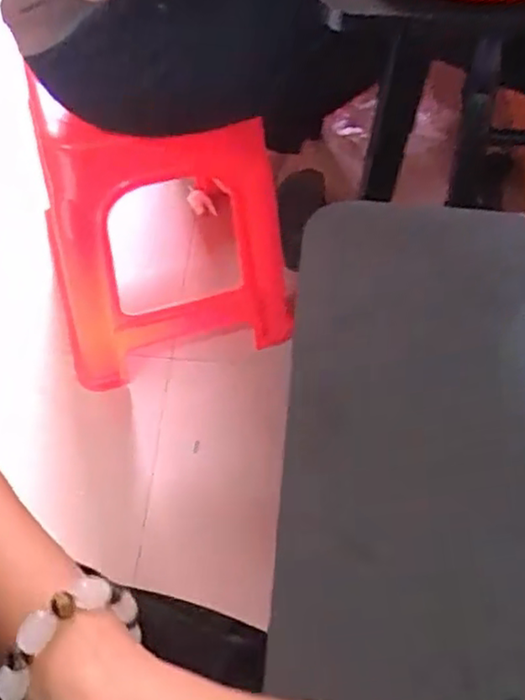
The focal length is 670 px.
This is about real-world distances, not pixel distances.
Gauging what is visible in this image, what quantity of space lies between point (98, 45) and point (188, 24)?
0.316 feet

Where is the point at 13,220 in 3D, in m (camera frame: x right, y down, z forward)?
(-0.625, -0.324, 1.656)

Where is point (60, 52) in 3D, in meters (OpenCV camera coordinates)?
(-0.210, -0.307, 0.685)

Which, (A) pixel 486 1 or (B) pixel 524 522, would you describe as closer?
(B) pixel 524 522

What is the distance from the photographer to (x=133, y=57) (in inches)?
26.54

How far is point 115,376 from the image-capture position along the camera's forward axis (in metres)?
1.09

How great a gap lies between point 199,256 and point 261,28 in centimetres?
70.7

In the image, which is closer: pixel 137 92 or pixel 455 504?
pixel 455 504

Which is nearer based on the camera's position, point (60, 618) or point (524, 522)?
point (60, 618)

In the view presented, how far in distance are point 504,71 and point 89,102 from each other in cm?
43.0

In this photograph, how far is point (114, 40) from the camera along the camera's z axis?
0.66 m

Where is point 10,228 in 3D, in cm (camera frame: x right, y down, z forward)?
(-62.9, -30.4, 165.1)

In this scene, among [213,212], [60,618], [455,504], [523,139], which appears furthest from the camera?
[213,212]

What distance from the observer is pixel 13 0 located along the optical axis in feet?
2.14

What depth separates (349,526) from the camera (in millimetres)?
381

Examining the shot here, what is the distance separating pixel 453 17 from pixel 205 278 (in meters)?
0.94

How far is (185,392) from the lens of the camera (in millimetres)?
1106

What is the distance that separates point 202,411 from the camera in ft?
3.58

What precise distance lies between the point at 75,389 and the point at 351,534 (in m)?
0.81

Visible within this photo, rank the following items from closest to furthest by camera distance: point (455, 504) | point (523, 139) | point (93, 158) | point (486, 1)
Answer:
point (455, 504)
point (486, 1)
point (523, 139)
point (93, 158)

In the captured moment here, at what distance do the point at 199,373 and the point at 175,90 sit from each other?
0.52 metres

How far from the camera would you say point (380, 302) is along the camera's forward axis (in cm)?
35.0

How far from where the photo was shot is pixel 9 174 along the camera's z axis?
1.66 m
